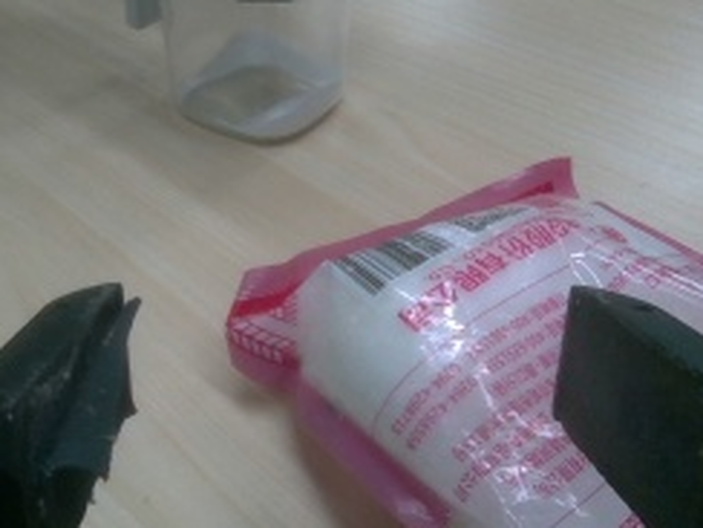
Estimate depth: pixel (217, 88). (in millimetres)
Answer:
The estimated depth of pixel (217, 88) from the camera is 274 millimeters.
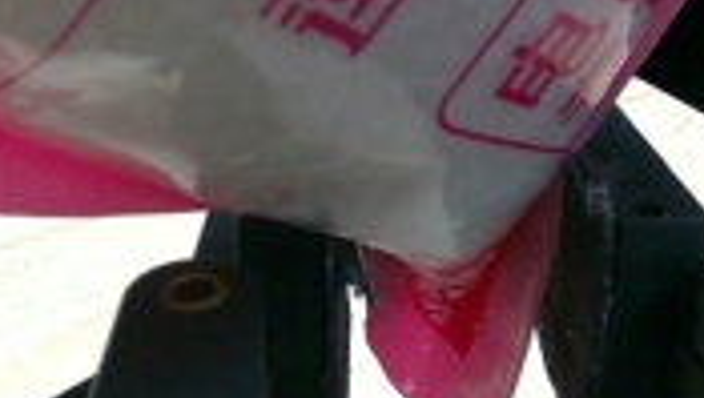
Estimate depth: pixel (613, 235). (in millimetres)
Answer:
The estimated depth of pixel (613, 235) from the camera is 75 millimeters.
